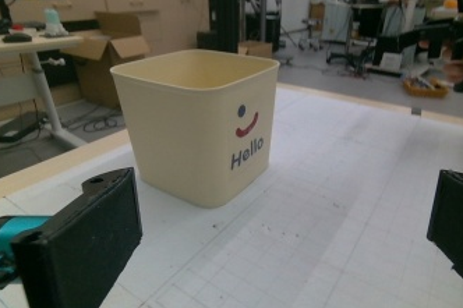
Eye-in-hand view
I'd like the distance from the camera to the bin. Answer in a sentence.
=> In this image, the depth of the bin is roughly 30 centimeters.
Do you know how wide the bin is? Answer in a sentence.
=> For the bin, the width is 18 centimeters.
